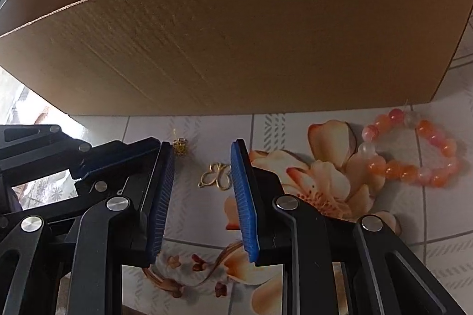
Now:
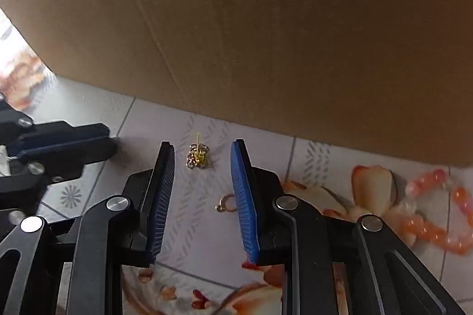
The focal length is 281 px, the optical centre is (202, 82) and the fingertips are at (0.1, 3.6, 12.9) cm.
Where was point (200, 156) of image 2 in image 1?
[181, 148]
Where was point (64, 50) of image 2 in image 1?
[67, 95]
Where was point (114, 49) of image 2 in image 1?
[95, 83]
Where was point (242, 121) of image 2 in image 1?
[210, 113]
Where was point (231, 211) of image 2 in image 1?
[210, 185]
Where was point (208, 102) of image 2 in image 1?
[179, 105]
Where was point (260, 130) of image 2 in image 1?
[225, 116]
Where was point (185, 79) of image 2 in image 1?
[149, 92]
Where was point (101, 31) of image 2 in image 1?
[81, 74]
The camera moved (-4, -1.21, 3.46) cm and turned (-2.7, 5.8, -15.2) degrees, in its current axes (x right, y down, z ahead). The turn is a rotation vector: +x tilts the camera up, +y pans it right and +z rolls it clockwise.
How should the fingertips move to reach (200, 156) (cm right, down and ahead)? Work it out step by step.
In image 1: (181, 148)
Lens distortion: small
Without the rotation = (181, 148) rotated by (2.7, -5.8, 15.2) degrees = (138, 124)
Disparity in x = 138 - 200 = -62 px
Pixels from centre = 138 - 202 = -64 px
Depth = (focal length * move right - pixels from centre * move ahead) / disparity = (281 * (-4) - (-64) * 3.46) / (-62) = (-1124 - (-221.44)) / (-62) = -902.56 / (-62) = 14.6 cm
Right of the camera = (x - centre x) * depth / focal length = (200 - 202) * 14.6 / 281 = -0.1 cm
Down from the camera = (y - centre y) * depth / focal length = (156 - 82) * 14.6 / 281 = 3.8 cm
From the fingertips = (right, down, depth) - fingertips = (-0.1, 3.8, 14.6) - (0.1, 3.6, 12.9) = (-0.2, 0.2, 1.7) cm
If I closed now, would that point be between the fingertips? maybe
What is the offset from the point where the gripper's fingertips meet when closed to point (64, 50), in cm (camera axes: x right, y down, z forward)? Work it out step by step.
In image 1: (67, 95)
Lens distortion: too large to triangulate
Depth ~ 15.2 cm
Right of the camera ~ -8.2 cm
Down from the camera ~ -1.9 cm
From the fingertips = (right, down, depth) - fingertips = (-8.2, -1.9, 15.2) - (0.1, 3.6, 12.9) = (-8.3, -5.5, 2.3) cm
If I closed now, would that point be between the fingertips? no
